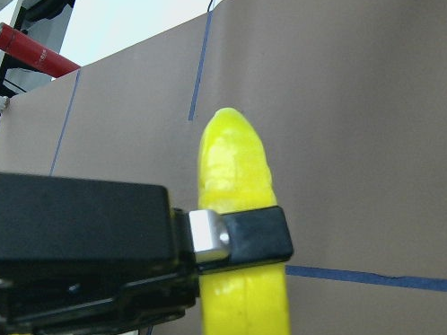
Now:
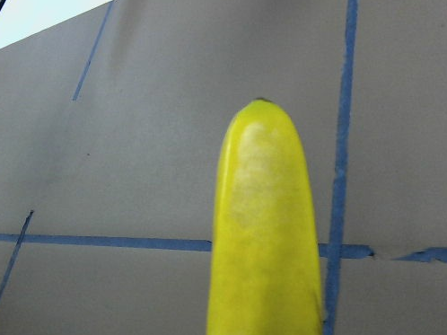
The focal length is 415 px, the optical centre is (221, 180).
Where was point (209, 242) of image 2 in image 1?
[375, 275]
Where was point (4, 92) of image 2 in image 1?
[110, 108]
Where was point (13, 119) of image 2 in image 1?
[127, 137]
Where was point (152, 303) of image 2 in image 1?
[322, 332]
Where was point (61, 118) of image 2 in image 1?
[180, 138]
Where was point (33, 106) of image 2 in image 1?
[146, 125]
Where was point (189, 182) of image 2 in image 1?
[341, 213]
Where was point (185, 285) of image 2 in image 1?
[356, 317]
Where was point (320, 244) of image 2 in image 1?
out of view
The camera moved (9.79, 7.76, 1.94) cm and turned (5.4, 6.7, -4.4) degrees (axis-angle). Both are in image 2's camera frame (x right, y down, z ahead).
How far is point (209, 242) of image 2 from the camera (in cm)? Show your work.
Match in image 1: (375, 275)
Lens distortion: small
Without the rotation = (375, 275) rotated by (-5.4, -6.7, 4.4) degrees = (316, 323)
Shift in x = 316 - 209 = 107 px
Pixels from centre = 316 - 221 = 95 px
Depth = (focal length * move right - pixels from centre * move ahead) / shift = (415 * 9.79 - 95 * 1.94) / 107 = (4062.85 - 184.3) / 107 = 3878.55 / 107 = 36.2 cm
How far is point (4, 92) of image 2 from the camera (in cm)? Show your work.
Match in image 1: (110, 108)
Lens distortion: small
Without the rotation = (110, 108) rotated by (-5.4, -6.7, 4.4) degrees = (63, 135)
Shift in x = 63 - 4 = 59 px
Pixels from centre = 63 - 221 = -158 px
Depth = (focal length * move right - pixels from centre * move ahead) / shift = (415 * 9.79 - (-158) * 1.94) / 59 = (4062.85 - (-306.52)) / 59 = 4369.37 / 59 = 74.1 cm
